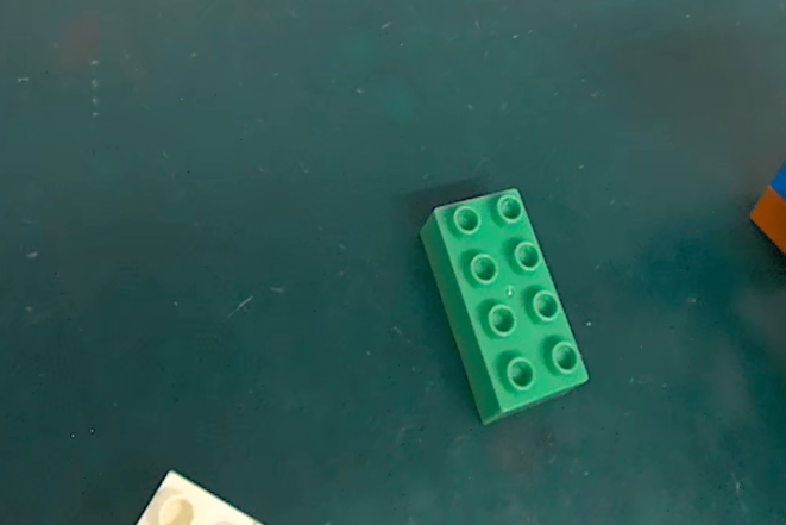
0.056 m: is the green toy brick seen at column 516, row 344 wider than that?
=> no
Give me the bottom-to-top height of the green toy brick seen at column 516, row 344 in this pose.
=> It stands 0.022 m high.
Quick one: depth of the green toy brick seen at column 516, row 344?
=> Approximately 0.245 m.
